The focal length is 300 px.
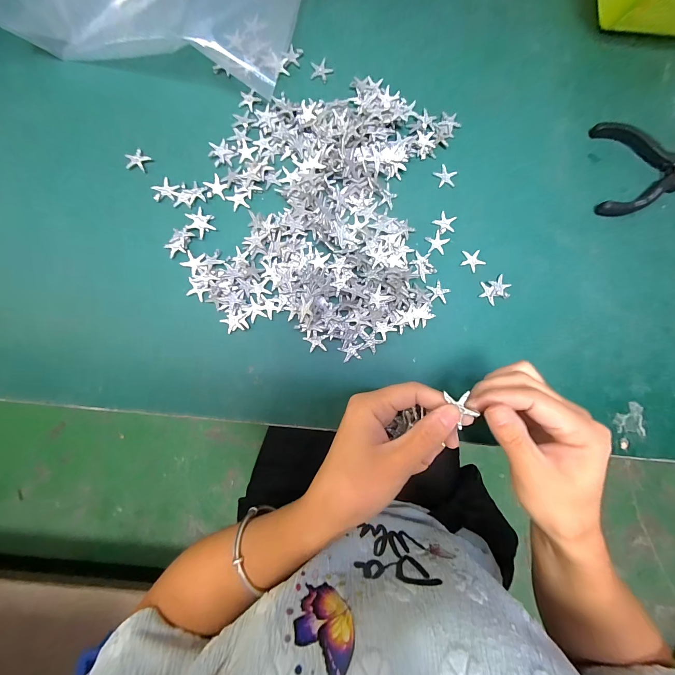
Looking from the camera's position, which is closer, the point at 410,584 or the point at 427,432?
the point at 427,432

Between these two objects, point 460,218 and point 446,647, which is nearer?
point 446,647

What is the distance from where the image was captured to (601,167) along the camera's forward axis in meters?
0.316

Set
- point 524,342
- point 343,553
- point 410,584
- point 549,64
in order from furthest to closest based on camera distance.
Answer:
point 549,64 → point 524,342 → point 343,553 → point 410,584

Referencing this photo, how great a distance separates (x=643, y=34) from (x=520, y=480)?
0.502 m

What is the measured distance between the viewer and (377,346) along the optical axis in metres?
0.280

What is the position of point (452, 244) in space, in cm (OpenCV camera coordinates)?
(11.6, -9.3, 29.7)

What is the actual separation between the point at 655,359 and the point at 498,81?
1.107 ft

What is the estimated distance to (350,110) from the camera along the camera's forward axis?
29.0 centimetres

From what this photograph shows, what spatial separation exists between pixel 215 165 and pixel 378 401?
27.0cm

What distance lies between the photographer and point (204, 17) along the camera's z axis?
251 millimetres

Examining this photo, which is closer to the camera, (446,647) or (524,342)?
(446,647)

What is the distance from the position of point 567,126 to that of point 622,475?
123.2cm

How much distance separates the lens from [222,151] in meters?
0.287

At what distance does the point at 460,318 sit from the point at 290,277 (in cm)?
16.9

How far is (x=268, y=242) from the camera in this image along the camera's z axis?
0.914ft

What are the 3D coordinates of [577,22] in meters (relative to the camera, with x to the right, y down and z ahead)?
(0.270, -0.354, 0.332)

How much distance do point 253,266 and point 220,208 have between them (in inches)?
2.66

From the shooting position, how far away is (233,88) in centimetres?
29.6

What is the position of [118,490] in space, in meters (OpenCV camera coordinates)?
(-0.693, 0.486, 0.935)

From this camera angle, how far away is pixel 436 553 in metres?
0.243

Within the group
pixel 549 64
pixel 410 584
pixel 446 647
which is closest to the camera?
pixel 446 647

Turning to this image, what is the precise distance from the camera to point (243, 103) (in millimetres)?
295
